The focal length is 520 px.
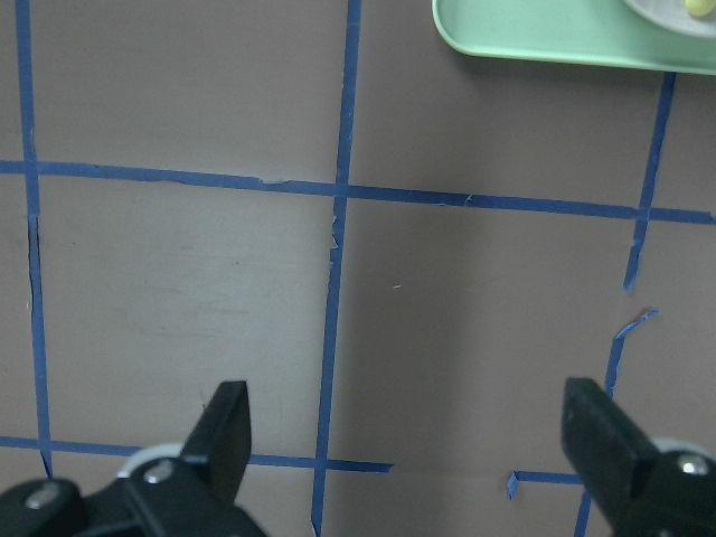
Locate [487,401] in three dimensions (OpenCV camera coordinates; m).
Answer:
(0.101, 0.113, 0.442)

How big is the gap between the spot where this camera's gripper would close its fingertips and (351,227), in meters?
0.259

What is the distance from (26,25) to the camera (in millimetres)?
374

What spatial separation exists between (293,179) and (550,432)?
0.993 feet

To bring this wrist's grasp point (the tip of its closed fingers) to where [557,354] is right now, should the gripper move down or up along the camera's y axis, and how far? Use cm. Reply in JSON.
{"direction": "down", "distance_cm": 3.4}

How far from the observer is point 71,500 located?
9.3 cm

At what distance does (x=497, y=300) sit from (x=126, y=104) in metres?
0.320

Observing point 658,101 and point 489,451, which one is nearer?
point 658,101

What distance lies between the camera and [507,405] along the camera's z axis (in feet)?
1.453

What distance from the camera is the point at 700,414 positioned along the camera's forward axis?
448 mm

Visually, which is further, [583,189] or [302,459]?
[302,459]

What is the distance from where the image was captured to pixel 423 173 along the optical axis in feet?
1.313

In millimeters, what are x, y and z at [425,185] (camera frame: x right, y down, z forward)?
(45, -63, 402)

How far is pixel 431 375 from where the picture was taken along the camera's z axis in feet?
1.430

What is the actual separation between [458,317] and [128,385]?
0.911 ft

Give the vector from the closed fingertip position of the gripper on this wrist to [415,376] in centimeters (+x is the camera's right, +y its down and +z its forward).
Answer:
(2.9, 5.3, 27.7)

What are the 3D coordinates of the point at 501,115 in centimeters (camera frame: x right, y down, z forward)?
(10.1, -11.3, 39.2)

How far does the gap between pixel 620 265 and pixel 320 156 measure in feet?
0.828

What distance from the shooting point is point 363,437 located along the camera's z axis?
1.467 feet

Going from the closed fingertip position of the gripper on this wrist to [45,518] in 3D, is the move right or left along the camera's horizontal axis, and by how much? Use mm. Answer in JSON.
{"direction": "left", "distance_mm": 65}

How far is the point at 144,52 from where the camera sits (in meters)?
0.379

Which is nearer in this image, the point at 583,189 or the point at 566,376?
the point at 583,189

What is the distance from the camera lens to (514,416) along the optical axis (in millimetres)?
445

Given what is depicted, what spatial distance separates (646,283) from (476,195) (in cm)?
15.8

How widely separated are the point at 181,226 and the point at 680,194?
0.388 meters
